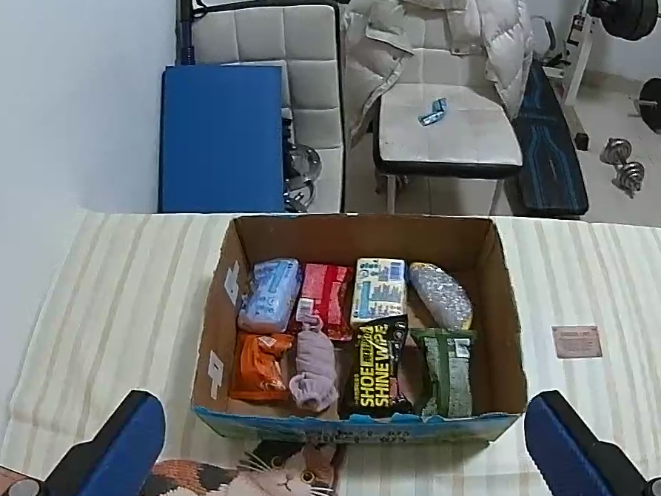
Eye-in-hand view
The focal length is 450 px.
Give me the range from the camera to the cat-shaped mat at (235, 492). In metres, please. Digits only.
0.475
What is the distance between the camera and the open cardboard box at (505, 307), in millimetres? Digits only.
498
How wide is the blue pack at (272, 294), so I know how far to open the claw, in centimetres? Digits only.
6.3
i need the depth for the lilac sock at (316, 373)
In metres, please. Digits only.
0.509
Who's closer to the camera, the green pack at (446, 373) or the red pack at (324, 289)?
green pack
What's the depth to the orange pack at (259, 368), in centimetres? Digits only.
51.2
